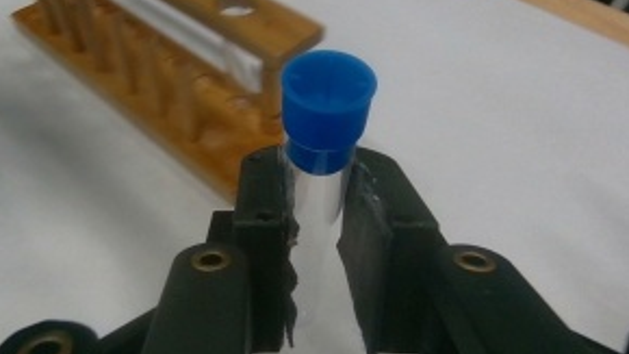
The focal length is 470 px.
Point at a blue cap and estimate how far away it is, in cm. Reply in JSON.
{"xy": [328, 79], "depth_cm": 6.8}
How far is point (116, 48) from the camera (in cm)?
27.5
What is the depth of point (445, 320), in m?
0.065
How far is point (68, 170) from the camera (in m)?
0.278
